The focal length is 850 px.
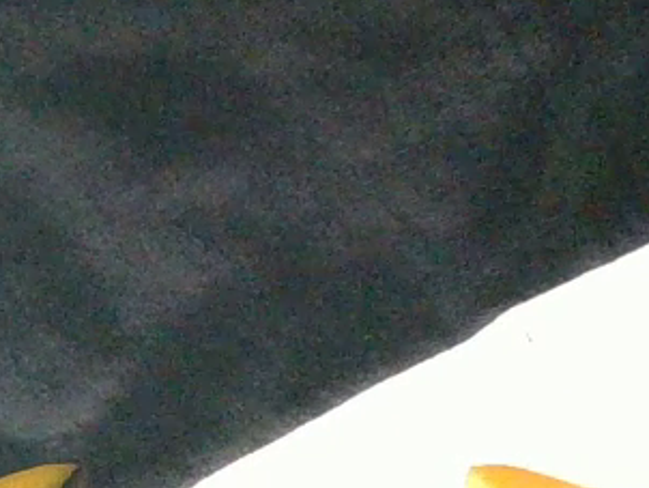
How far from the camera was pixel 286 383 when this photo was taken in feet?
0.498

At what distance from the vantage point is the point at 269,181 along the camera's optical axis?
0.137 m

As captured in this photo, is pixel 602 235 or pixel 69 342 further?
pixel 69 342

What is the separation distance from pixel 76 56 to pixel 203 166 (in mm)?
28

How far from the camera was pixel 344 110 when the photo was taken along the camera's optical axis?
130mm

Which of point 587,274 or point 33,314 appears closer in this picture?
point 587,274

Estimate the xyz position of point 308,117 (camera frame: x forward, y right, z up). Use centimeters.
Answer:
(13.2, -0.3, 2.0)

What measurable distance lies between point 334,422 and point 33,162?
0.071 m

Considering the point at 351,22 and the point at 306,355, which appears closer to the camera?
the point at 351,22

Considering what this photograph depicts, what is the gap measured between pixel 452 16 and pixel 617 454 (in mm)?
79

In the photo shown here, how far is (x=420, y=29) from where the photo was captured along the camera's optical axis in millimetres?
124

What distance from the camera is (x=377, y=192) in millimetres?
134

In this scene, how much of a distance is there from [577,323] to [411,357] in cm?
2.7

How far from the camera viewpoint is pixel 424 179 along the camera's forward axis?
13.2 centimetres

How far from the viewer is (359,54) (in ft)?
0.416

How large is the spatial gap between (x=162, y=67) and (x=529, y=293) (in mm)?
69

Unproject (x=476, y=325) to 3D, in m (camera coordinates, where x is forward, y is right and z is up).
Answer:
(0.141, 0.025, -0.013)

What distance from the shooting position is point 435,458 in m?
0.154

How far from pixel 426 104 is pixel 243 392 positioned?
6.2 cm

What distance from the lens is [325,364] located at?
149 millimetres

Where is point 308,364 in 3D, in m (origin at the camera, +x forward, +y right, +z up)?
(0.150, -0.003, -0.021)
